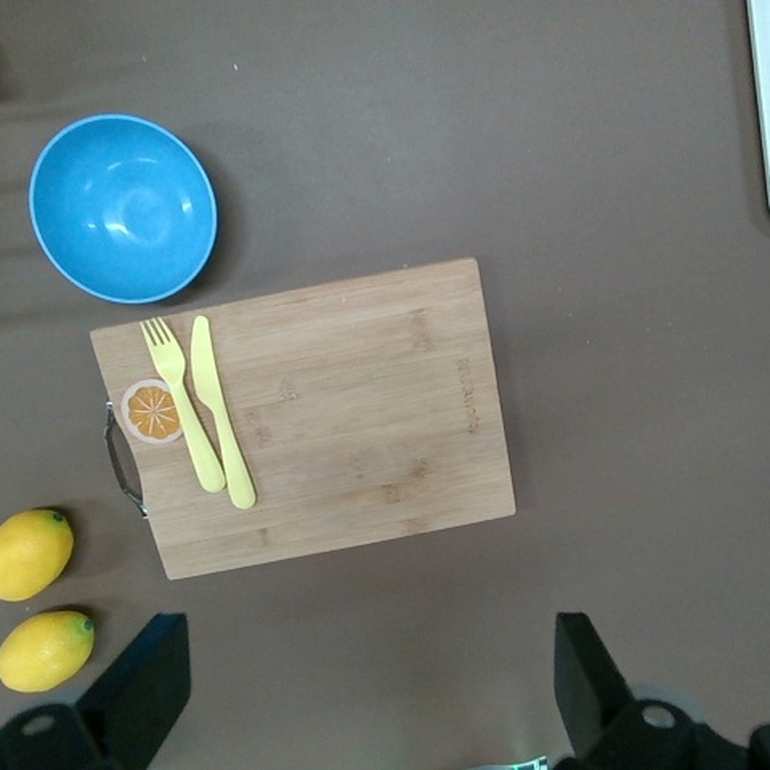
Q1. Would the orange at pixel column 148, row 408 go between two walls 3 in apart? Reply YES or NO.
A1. YES

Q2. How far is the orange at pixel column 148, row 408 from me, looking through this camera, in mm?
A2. 528 mm

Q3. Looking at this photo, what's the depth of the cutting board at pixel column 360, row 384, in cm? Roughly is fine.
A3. 54 cm

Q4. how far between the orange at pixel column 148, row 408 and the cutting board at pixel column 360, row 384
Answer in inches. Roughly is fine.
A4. 7 in

